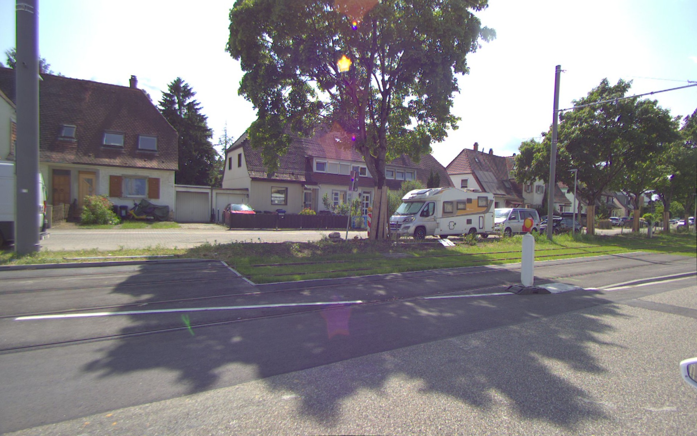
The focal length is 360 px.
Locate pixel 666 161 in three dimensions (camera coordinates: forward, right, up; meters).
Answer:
(39.45, 34.78, 6.27)

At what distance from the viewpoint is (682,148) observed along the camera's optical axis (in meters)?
37.1

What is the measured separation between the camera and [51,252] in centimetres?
1024

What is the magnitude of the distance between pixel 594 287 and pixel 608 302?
154 cm

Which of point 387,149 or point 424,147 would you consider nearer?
point 387,149

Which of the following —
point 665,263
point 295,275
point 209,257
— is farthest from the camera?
point 665,263

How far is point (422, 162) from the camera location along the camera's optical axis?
3996 centimetres

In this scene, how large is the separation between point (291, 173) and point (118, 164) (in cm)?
1201

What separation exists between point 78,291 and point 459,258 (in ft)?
34.6

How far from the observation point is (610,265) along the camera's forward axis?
38.7 ft

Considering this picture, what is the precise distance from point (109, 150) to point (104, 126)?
2122 mm

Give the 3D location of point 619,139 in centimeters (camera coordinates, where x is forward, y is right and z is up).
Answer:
(2876, 2159, 629)

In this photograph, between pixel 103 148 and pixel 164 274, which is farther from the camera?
pixel 103 148

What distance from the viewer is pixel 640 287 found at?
26.8 feet

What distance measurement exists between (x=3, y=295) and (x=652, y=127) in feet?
116

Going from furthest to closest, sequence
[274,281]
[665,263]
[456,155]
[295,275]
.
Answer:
[456,155] → [665,263] → [295,275] → [274,281]

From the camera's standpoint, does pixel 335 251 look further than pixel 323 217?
No

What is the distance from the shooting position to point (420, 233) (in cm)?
1825

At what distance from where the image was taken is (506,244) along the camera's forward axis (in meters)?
17.7

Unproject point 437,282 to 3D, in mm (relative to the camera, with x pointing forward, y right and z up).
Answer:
(8091, 1959, -1347)

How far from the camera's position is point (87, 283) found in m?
6.94

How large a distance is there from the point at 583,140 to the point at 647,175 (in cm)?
2067

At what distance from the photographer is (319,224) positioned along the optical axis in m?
24.3
